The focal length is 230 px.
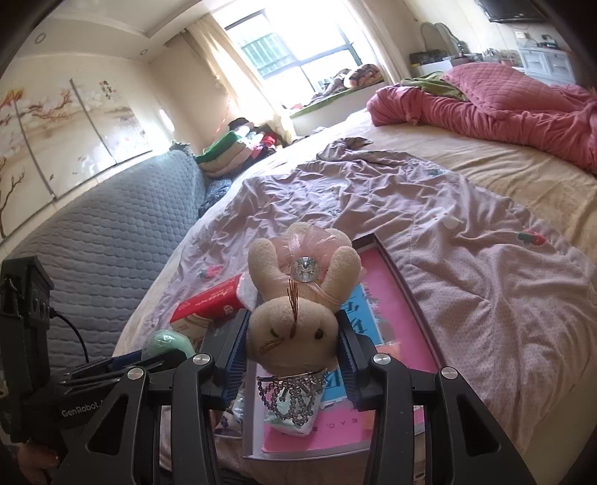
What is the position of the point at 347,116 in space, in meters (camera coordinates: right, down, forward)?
(0.674, -1.769, 2.500)

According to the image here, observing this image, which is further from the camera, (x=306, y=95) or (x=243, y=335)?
(x=306, y=95)

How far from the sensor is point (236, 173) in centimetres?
184.8

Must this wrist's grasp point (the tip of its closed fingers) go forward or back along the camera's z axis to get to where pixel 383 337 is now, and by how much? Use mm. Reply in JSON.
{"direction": "forward", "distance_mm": 123}

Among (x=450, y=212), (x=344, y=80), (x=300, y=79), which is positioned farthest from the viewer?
(x=300, y=79)

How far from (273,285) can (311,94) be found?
372.0cm

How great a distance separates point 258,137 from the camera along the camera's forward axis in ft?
7.112

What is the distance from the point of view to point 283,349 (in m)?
0.092

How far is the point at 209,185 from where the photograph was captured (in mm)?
1785

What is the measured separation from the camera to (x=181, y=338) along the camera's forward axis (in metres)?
0.159

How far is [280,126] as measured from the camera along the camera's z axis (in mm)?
2338

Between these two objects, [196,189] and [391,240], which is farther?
[196,189]

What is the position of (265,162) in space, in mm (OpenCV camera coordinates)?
(-208, -679, 1589)

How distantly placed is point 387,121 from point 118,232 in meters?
1.385

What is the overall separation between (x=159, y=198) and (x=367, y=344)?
1439 mm

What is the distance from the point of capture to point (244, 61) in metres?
1.885

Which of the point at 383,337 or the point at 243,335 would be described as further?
the point at 383,337

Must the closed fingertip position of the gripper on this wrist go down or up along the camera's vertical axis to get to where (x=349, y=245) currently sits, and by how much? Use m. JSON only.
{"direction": "up", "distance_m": 0.042}

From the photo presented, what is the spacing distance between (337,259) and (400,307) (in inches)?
8.01

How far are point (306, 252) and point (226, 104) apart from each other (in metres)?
3.001

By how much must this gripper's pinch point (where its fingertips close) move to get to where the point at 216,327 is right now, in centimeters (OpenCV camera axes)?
(-12.6, 7.9, 21.6)

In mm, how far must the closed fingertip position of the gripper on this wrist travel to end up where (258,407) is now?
194

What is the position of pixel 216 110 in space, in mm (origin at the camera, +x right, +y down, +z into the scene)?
(-973, -1817, 2360)

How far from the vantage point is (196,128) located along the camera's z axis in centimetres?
248.1

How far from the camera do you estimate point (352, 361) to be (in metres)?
0.077

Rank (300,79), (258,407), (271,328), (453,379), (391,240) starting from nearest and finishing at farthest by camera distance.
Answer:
(453,379)
(271,328)
(258,407)
(391,240)
(300,79)

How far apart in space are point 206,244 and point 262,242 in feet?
2.414
